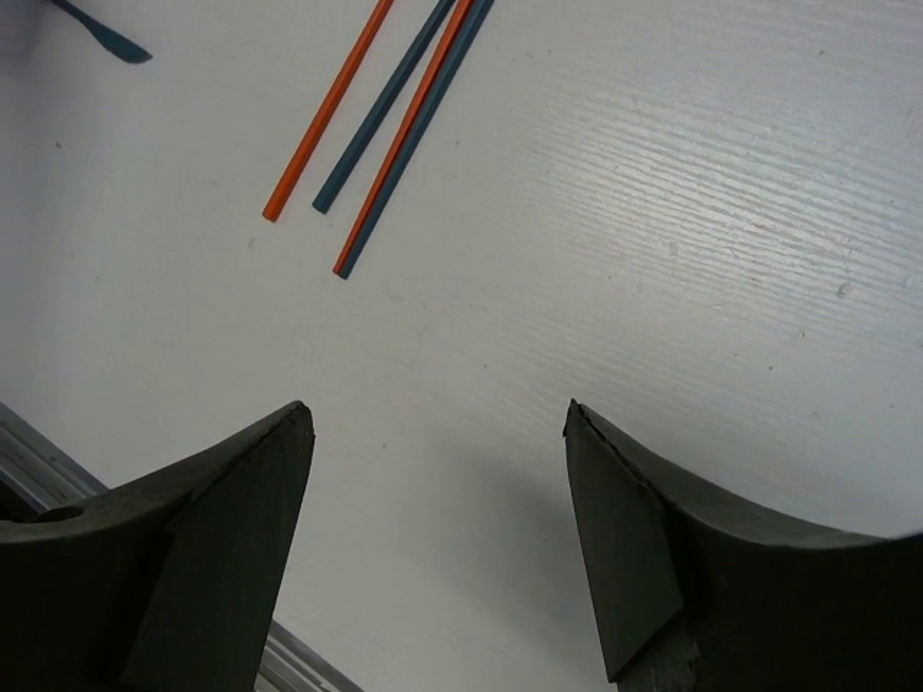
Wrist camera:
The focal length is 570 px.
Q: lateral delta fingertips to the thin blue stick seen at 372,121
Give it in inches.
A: left: 1.6 in
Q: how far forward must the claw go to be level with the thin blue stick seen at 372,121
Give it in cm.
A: 19.5 cm
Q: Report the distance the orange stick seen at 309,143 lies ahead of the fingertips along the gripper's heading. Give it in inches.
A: 8.0 in
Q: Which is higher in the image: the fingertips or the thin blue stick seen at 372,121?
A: the thin blue stick seen at 372,121
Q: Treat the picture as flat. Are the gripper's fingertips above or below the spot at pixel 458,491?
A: above
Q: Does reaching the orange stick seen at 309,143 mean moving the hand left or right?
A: left
